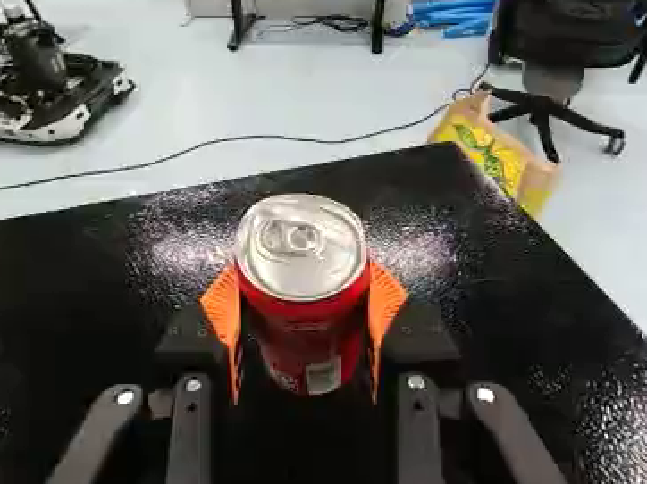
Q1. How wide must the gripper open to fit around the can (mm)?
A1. ~49 mm

